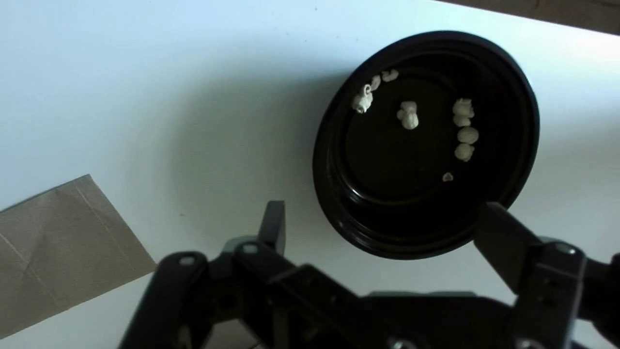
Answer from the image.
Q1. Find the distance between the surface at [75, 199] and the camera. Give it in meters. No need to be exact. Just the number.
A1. 0.29

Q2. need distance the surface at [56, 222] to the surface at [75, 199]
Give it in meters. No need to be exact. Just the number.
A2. 0.03

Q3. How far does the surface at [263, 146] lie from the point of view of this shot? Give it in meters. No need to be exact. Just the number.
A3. 0.30

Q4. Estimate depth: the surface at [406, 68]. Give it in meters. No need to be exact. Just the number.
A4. 0.29

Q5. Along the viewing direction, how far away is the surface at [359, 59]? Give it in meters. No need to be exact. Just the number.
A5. 0.29

